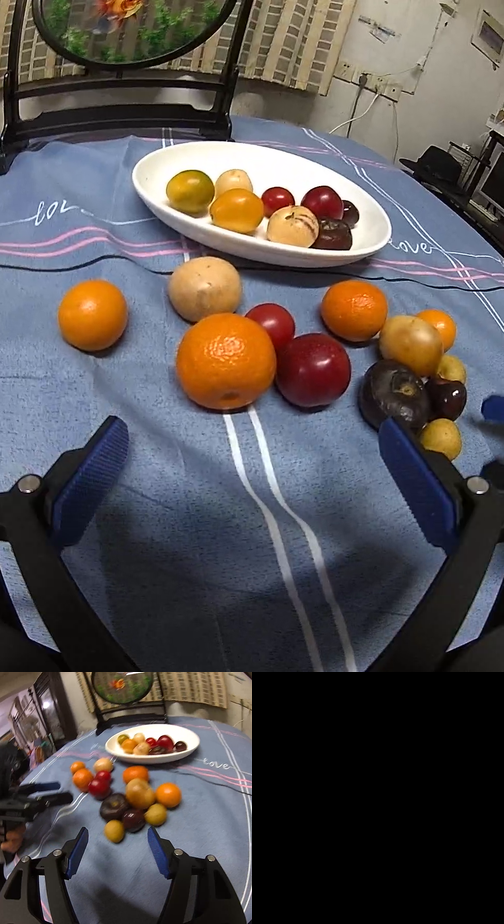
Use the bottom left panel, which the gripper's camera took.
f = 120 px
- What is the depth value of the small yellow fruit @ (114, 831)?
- 14 centimetres from the camera.
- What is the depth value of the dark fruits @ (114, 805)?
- 16 centimetres from the camera.
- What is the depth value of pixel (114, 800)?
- 17 centimetres from the camera.
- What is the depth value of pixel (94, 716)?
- 121 centimetres from the camera.
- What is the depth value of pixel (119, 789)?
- 22 centimetres from the camera.
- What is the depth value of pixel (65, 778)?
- 28 centimetres from the camera.
